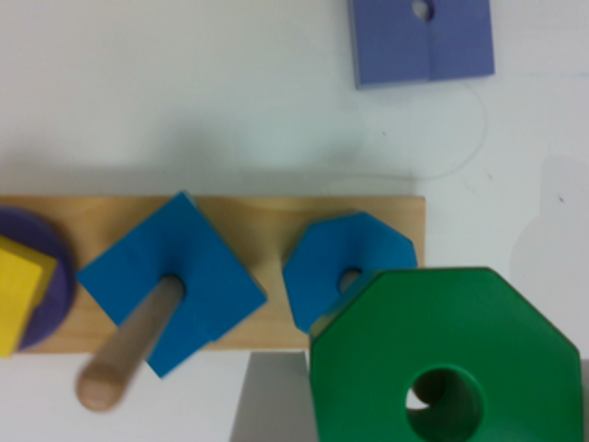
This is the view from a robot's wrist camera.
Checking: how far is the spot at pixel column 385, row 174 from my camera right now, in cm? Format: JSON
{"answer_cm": 33.7}

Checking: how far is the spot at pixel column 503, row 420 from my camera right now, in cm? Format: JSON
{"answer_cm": 11.0}

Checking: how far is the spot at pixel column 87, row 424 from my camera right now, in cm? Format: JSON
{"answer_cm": 34.2}

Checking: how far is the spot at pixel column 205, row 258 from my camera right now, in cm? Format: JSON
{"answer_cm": 27.9}

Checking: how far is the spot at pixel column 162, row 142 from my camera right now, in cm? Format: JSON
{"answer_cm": 33.0}

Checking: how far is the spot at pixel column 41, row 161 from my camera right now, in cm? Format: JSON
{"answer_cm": 32.8}

